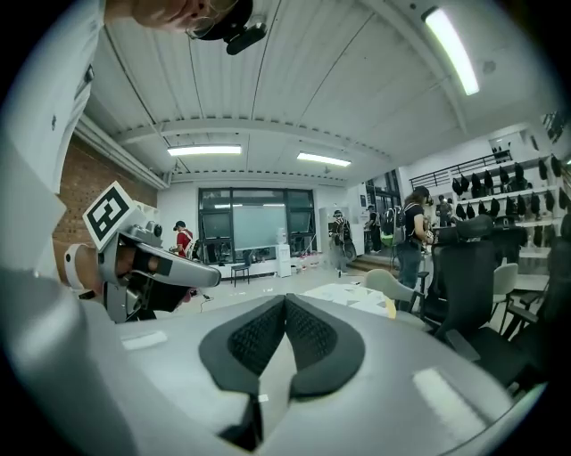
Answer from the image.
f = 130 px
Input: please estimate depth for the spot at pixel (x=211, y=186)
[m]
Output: 3.43 m
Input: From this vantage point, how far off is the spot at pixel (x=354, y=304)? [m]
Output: 0.66 m
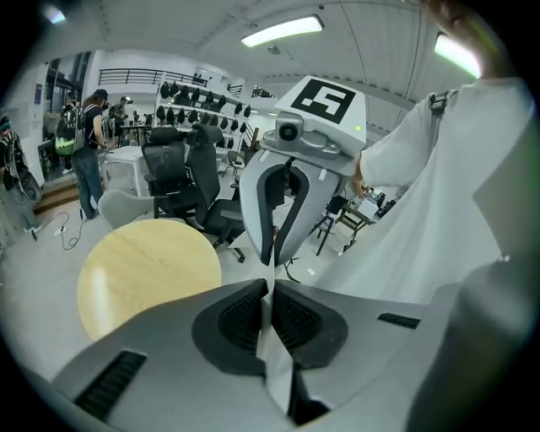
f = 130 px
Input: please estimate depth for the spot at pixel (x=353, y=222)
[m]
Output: 2.57 m
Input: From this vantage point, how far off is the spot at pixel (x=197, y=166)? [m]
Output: 0.77 m
